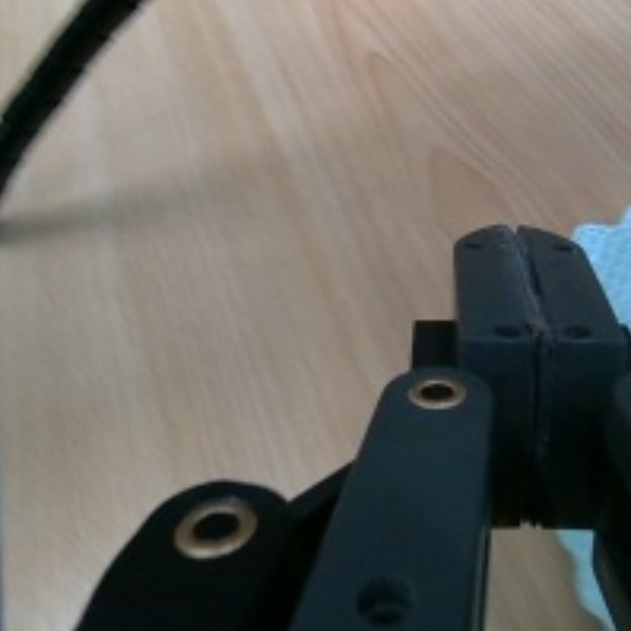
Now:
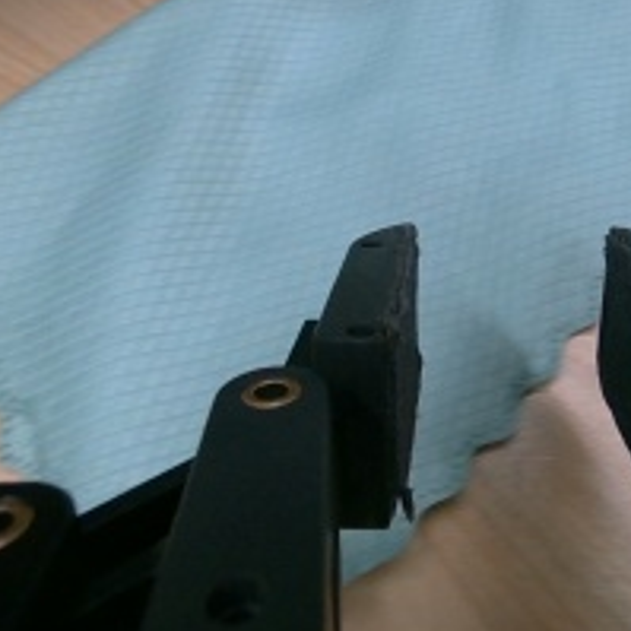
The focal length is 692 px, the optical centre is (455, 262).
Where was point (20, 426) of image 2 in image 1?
out of view
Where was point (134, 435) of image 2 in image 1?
out of view
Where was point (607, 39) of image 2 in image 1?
out of view
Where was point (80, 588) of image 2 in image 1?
on the gripper
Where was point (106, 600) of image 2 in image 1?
on the gripper
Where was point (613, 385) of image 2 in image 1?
on the gripper
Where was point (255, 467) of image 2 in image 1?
on the gripper
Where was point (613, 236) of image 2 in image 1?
on the gripper
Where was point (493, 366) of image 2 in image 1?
out of view
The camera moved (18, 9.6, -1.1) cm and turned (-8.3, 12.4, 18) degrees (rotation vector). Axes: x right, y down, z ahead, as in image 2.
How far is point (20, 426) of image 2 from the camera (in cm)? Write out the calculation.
Same point in image 1: out of view, so can't triangulate
Depth by eye ≈ 12.1 cm
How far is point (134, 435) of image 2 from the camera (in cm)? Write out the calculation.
Same point in image 1: out of view, so can't triangulate
Depth by eye ≈ 11.9 cm
